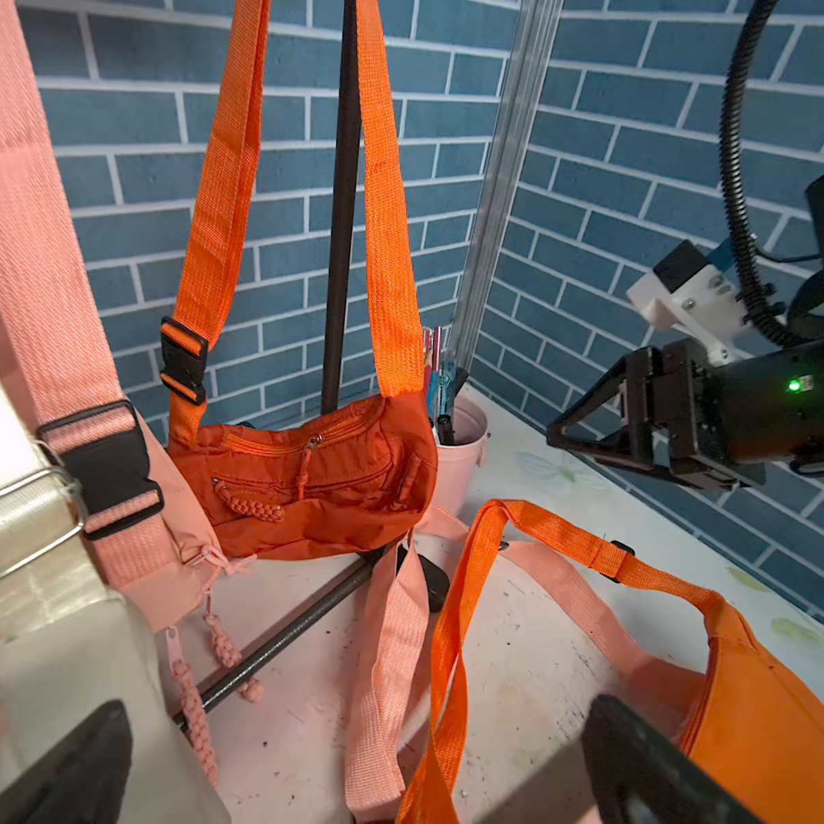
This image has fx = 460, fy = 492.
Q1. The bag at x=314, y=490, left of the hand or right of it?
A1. left

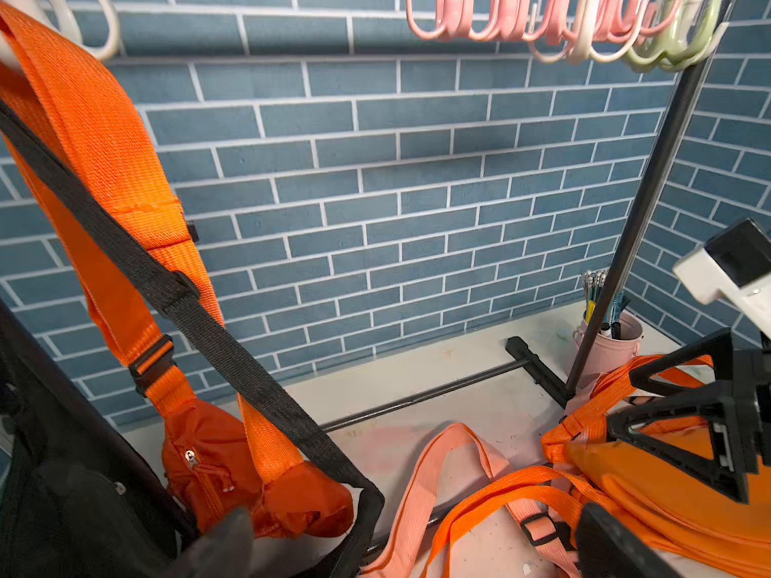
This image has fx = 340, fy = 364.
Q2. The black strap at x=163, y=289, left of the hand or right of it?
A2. left

